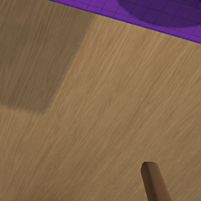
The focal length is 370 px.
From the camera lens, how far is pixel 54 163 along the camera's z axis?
181.0 cm

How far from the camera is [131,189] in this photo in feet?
6.711

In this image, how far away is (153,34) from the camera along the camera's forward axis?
1.375 meters

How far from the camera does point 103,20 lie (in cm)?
129.8
